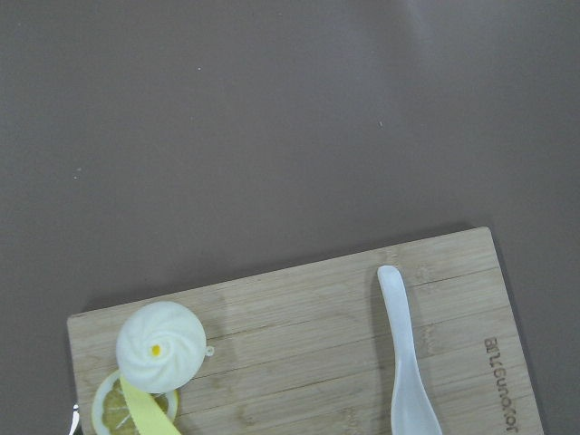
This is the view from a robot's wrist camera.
Estimate how far from the lens the surface at (333, 288) is.
32.3 cm.
Estimate how far from the lens the surface at (330, 28) is.
37.2 cm.
Estimate how far from the lens the surface at (398, 21) is.
37.7 cm.
Estimate how far from the lens the surface at (428, 29) is.
37.8 cm.
Estimate how far from the lens the surface at (484, 196) is.
36.0 cm.
Estimate how far from the lens the surface at (445, 31) is.
37.9 cm.
